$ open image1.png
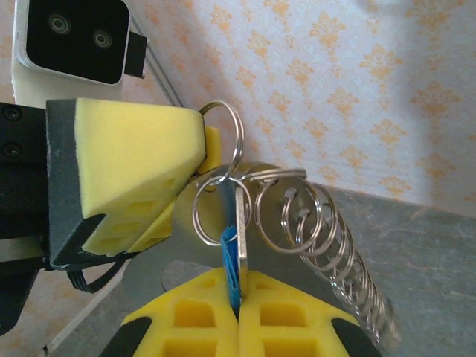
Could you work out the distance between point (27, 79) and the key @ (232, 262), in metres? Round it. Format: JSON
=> {"value_m": 0.13}
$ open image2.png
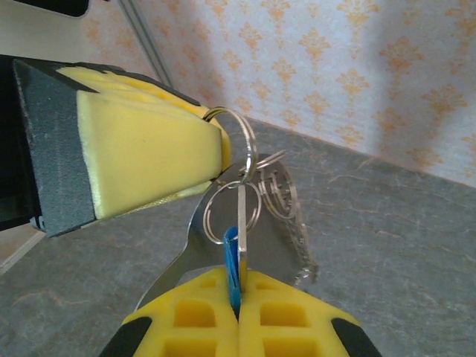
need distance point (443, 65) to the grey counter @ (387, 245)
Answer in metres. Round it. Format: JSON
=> {"value_m": 0.28}
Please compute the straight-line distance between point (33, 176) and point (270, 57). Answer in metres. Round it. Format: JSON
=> {"value_m": 0.56}
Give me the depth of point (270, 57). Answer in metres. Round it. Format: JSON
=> {"value_m": 0.59}
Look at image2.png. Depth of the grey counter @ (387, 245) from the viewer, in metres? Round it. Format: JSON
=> {"value_m": 0.47}
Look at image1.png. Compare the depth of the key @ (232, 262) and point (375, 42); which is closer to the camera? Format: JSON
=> {"value": "key @ (232, 262)"}
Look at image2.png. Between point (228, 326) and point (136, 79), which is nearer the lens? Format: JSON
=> {"value": "point (228, 326)"}
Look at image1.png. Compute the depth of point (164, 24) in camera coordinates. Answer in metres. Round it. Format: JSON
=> {"value_m": 0.68}
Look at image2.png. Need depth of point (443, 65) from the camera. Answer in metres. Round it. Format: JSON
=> {"value_m": 0.40}
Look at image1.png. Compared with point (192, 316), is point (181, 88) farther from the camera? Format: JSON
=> {"value": true}
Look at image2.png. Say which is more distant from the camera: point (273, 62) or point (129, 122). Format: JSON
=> {"value": "point (273, 62)"}
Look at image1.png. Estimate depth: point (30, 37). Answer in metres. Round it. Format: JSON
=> {"value_m": 0.12}
